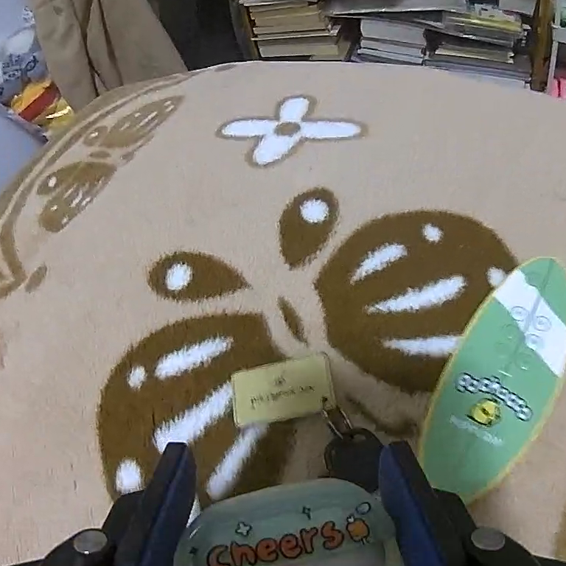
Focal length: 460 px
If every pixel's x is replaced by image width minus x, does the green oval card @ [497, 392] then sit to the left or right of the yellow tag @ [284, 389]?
Left
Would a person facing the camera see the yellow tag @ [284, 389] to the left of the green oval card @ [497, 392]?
No
